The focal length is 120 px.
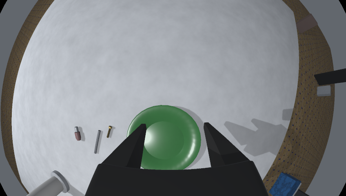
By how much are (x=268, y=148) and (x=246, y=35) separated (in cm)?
33.3

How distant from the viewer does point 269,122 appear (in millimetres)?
256

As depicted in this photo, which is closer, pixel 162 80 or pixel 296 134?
pixel 162 80

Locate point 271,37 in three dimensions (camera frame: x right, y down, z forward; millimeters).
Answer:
(329, -202, 267)

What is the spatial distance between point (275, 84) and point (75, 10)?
27.63 inches

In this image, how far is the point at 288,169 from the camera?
95.8 centimetres

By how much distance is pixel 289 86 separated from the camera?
26.5cm

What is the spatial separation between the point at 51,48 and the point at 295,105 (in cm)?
217.4

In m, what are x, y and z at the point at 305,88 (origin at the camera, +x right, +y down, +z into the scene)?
(2.014, -0.140, 1.008)

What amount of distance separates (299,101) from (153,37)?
1944mm

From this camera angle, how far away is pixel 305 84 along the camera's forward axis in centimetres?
101.1

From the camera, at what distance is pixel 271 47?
0.265 m

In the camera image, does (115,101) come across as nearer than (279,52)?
Yes

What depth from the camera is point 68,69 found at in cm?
23.6

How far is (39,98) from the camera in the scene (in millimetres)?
226

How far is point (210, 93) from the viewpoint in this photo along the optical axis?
0.250m

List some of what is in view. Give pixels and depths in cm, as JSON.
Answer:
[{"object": "bolt", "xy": [109, 131], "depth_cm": 23.2}, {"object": "plug", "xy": [77, 134], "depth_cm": 22.0}, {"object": "plate", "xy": [167, 137], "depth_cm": 23.9}]
